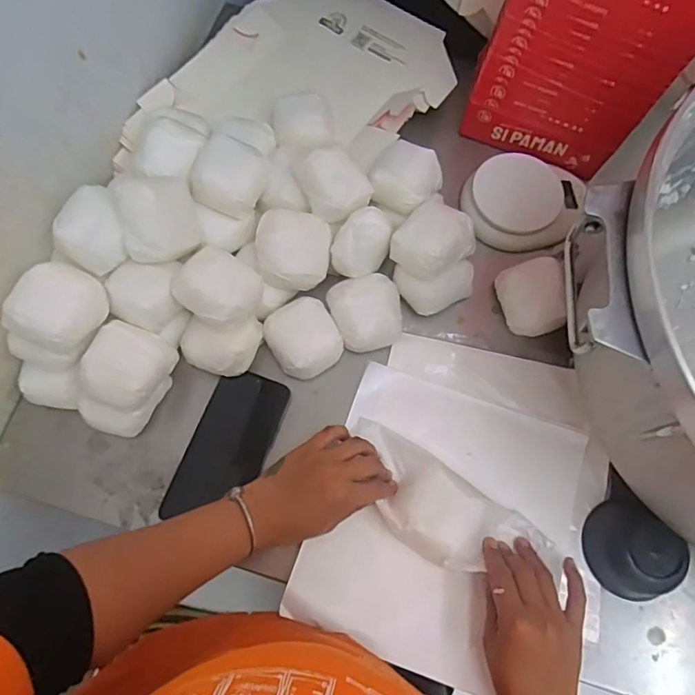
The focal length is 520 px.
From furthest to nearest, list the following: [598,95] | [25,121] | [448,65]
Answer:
[448,65]
[598,95]
[25,121]

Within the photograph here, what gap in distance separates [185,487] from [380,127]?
18.60 inches

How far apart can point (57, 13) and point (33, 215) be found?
0.596 feet

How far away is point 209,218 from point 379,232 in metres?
0.178

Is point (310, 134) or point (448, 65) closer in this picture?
point (310, 134)

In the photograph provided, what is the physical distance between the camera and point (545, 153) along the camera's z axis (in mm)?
639

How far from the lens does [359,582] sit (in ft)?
1.607

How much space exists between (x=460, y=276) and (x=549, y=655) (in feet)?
1.188

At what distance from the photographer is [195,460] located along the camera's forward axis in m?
0.540

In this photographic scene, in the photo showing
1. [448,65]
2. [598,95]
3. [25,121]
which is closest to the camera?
[25,121]

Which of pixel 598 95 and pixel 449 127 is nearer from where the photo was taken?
pixel 598 95

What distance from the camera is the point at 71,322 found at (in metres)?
0.483

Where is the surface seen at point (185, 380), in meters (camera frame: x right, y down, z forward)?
(-0.177, 0.036, 0.567)

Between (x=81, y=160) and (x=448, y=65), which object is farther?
(x=448, y=65)

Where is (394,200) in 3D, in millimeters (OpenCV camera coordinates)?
(52, -165, 584)

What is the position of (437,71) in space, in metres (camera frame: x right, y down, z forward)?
(0.115, -0.353, 0.662)

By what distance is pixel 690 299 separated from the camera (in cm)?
56.9

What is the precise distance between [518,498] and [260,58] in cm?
62.0

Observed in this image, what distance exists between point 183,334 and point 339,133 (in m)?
0.306

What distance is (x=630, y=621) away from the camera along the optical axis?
1.669 feet

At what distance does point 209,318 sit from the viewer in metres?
0.521

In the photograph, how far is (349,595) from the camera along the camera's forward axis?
1.597ft

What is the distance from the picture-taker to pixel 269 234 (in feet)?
1.799
